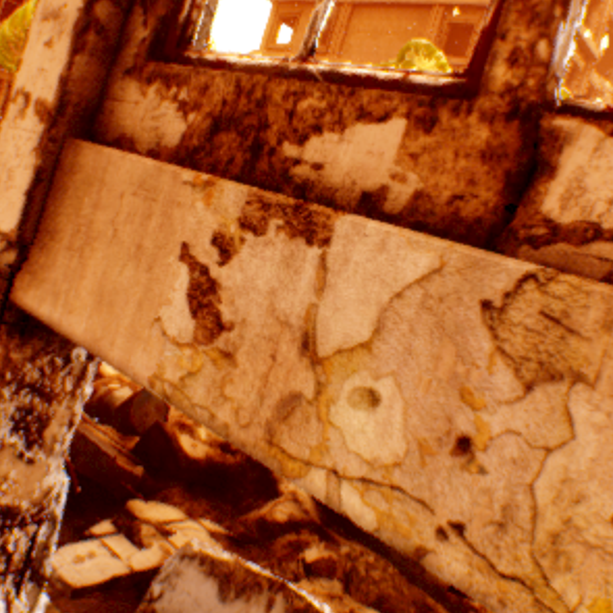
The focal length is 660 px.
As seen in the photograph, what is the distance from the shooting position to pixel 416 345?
1.53 metres

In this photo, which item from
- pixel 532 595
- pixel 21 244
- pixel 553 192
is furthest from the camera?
pixel 21 244

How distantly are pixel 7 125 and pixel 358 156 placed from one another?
162 centimetres

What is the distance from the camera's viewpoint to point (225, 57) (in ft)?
7.42

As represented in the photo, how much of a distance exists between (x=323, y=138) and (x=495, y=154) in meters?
0.53

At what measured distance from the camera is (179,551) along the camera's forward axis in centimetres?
474

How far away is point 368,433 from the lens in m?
1.59

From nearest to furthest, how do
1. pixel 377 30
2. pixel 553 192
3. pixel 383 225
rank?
pixel 553 192 < pixel 383 225 < pixel 377 30

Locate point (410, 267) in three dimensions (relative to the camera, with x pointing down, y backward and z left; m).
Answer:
(-0.10, -1.56, -0.24)

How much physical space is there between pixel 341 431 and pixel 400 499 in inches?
8.2

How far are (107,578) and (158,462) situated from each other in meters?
2.48

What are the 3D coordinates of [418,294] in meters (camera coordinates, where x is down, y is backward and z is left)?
(-0.04, -1.54, -0.26)

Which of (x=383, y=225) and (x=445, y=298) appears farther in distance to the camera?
(x=383, y=225)

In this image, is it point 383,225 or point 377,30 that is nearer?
point 383,225

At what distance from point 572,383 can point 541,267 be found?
243mm

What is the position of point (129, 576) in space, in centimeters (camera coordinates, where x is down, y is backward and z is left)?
(208, -544, 139)

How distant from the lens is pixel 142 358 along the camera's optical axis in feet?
6.87

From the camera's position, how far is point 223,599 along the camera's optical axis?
4.66 meters

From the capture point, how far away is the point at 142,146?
2377 mm

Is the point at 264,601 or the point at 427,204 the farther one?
the point at 264,601

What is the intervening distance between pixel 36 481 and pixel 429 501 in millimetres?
2039

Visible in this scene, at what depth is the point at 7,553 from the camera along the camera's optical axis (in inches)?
117

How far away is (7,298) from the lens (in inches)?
102
